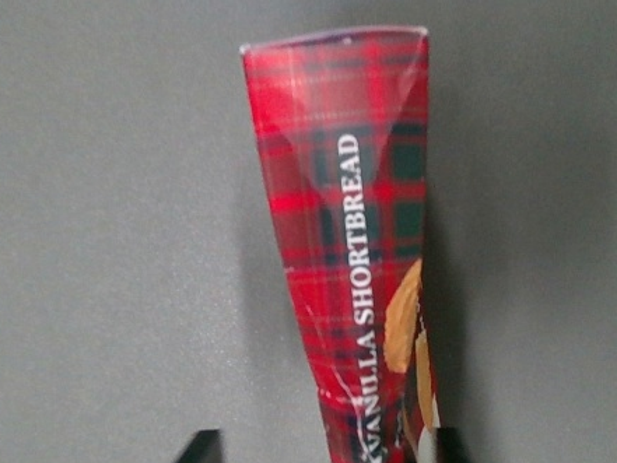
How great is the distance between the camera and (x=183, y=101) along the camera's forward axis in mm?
222

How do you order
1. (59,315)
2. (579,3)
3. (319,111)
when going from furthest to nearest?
(59,315)
(579,3)
(319,111)

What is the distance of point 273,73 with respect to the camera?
0.381 feet

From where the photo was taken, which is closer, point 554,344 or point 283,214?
point 283,214

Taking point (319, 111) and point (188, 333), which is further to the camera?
point (188, 333)

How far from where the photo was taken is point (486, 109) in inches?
8.51

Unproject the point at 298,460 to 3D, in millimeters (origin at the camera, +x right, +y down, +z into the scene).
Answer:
(-4, 101, 232)

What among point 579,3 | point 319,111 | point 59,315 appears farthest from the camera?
point 59,315

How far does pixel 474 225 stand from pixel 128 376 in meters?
0.159

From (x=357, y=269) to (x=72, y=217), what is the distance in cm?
15.7

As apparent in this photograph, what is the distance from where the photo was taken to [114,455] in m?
0.236

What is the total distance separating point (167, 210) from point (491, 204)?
132mm

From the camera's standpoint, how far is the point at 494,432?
0.226 metres

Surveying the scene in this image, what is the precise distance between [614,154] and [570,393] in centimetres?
10.4

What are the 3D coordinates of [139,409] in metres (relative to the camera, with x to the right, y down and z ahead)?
(-0.072, 0.076, 0.234)

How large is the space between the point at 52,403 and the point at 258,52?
189mm

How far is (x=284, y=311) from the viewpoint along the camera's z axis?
227 millimetres

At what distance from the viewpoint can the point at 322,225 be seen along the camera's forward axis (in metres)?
0.113

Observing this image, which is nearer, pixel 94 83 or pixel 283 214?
pixel 283 214

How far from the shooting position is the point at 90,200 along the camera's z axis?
22.8cm

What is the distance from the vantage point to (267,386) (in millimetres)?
230

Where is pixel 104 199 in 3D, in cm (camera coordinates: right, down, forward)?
(-8.1, -1.2, 22.7)

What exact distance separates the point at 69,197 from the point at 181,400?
0.095m
